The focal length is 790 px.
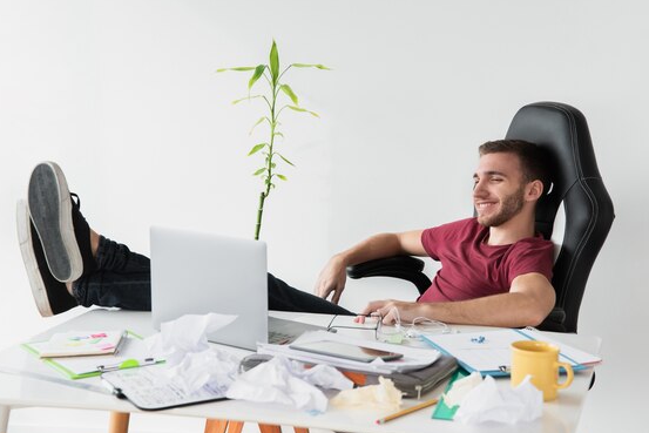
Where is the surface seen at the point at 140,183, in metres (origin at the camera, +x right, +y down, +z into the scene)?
(-0.67, -0.12, 2.85)

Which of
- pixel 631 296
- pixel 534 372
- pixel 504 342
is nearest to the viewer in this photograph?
pixel 534 372

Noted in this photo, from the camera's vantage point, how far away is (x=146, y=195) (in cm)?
286

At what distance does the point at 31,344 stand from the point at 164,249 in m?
0.32

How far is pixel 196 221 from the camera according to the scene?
2842mm

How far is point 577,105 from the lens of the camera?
8.32 feet

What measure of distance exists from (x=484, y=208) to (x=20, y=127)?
1704mm

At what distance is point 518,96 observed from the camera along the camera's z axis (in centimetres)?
258

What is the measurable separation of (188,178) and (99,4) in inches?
27.2

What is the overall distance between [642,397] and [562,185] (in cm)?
94

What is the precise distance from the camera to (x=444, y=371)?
134 centimetres

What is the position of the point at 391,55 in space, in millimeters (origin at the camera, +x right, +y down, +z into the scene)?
(225, -541, 2664)

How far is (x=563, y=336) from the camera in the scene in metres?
1.67

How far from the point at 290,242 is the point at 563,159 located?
106 cm

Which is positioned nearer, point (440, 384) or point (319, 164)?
point (440, 384)

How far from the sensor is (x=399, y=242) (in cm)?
252

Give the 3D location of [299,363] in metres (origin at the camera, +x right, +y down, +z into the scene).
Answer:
(-0.04, 0.25, 1.36)

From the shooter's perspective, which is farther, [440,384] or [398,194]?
[398,194]

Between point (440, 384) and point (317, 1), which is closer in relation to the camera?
point (440, 384)

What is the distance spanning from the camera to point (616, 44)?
2.50m

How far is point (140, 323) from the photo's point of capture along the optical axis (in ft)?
5.78

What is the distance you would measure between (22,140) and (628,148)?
2.09 meters

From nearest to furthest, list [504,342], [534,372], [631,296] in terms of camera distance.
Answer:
[534,372], [504,342], [631,296]
